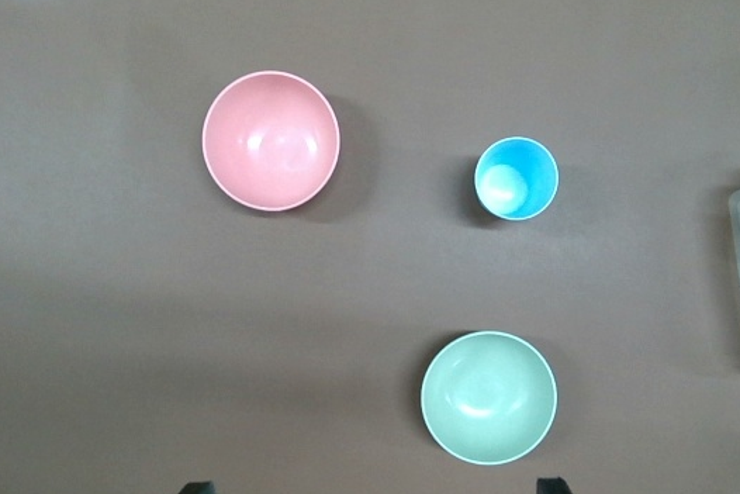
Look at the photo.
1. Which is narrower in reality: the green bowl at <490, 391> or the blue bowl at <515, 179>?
The blue bowl
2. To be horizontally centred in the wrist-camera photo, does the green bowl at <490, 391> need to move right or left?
Left
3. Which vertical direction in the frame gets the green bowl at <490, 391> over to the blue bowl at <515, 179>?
Up
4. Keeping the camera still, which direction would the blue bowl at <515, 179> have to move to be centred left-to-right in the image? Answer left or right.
Left
